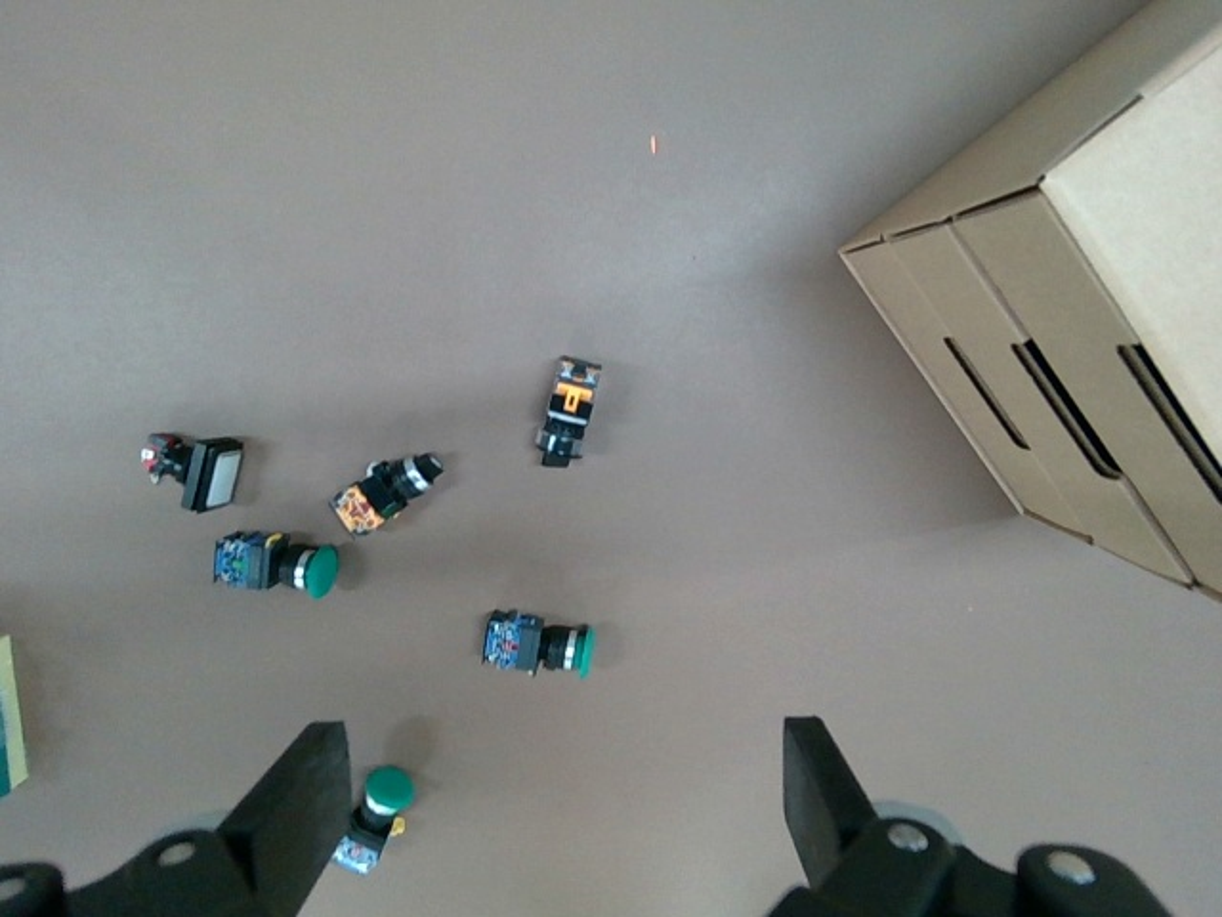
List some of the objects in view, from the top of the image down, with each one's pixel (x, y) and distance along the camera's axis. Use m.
1. beige cardboard box: [1056, 283]; 0.304 m
2. blue toy with teal cap: [388, 791]; 0.557 m

